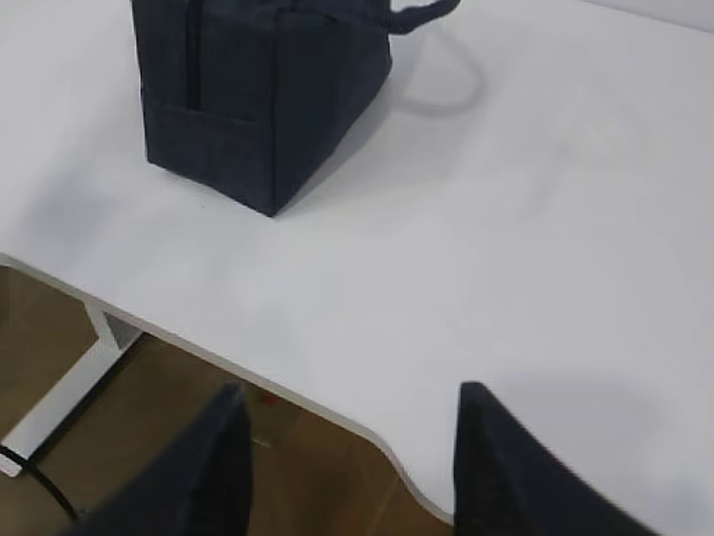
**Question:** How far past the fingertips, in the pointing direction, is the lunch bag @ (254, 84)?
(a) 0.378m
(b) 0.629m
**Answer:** (a) 0.378m

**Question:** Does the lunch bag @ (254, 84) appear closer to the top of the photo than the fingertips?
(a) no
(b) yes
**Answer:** (b) yes

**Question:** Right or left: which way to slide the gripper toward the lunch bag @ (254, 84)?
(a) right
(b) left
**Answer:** (b) left

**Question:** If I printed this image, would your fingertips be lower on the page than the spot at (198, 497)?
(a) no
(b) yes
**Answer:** (a) no

